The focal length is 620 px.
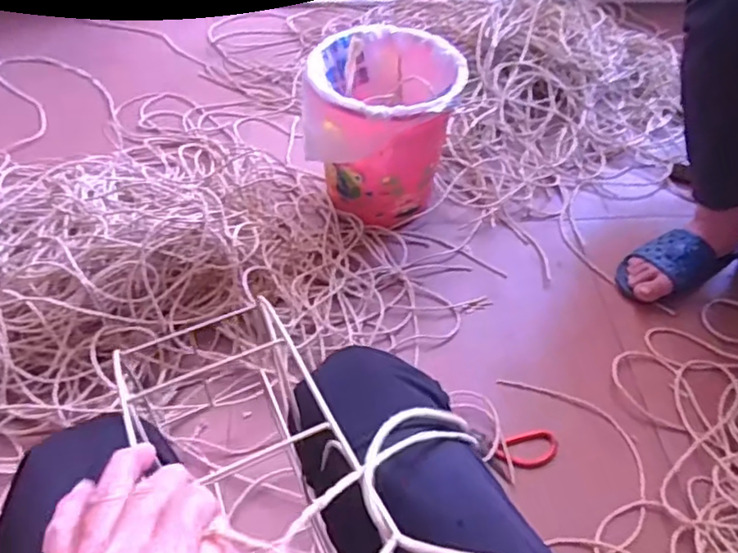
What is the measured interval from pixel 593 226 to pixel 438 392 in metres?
0.74

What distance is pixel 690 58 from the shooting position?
0.81 m

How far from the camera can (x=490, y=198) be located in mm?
1112

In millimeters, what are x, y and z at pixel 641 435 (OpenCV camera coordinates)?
(379, 221, 864)

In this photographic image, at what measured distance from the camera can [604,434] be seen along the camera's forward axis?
86.7cm

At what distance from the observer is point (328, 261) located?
39.37 inches

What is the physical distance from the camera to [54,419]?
0.82 metres

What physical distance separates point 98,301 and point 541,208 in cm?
75.3

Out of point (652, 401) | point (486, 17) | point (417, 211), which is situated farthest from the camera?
point (486, 17)

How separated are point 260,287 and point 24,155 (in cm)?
55.3

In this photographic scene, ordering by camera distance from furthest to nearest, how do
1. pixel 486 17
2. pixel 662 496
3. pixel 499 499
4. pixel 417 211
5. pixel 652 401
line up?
pixel 486 17
pixel 417 211
pixel 652 401
pixel 662 496
pixel 499 499

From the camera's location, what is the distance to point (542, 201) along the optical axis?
1137 millimetres

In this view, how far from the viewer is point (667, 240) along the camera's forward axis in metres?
1.01

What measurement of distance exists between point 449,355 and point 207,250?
1.261 feet

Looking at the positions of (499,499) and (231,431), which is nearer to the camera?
(499,499)

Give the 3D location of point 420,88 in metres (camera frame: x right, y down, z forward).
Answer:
(0.084, -0.307, 1.015)

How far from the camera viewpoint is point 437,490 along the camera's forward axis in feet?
1.26

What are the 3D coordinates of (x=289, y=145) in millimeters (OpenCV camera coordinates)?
(-152, -251, 1189)

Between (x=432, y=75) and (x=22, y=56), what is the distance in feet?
3.04

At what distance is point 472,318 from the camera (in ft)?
3.20

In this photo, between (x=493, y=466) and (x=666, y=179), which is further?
(x=666, y=179)

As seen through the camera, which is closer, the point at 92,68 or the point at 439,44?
the point at 439,44

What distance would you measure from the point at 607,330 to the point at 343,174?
480 mm
